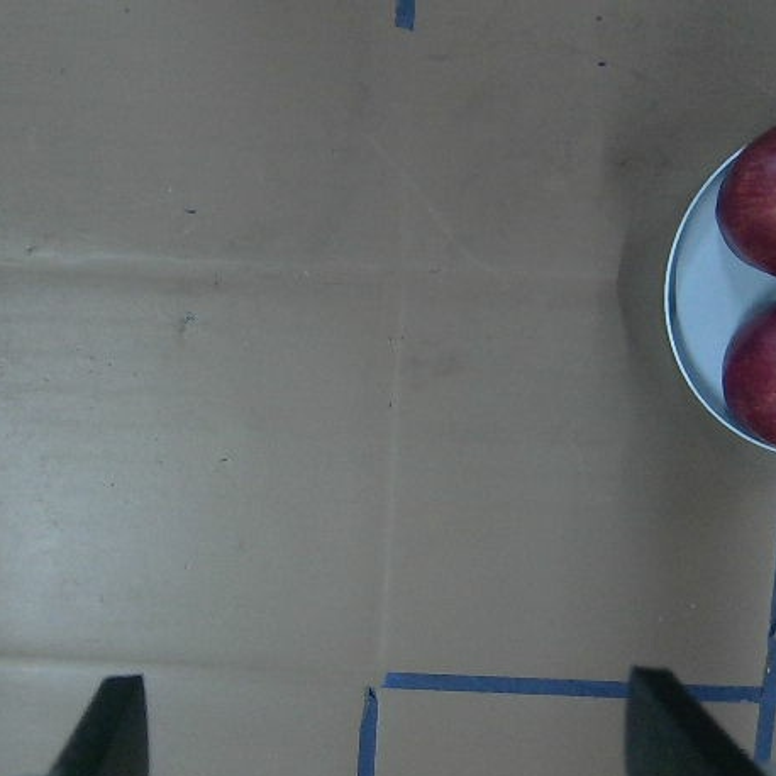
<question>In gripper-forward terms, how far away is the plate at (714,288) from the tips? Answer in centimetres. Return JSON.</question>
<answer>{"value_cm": 28.6}</answer>
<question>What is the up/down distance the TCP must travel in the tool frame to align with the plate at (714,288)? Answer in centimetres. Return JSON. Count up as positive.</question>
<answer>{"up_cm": 9.5}</answer>
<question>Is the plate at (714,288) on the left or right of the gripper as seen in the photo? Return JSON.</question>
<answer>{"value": "right"}</answer>
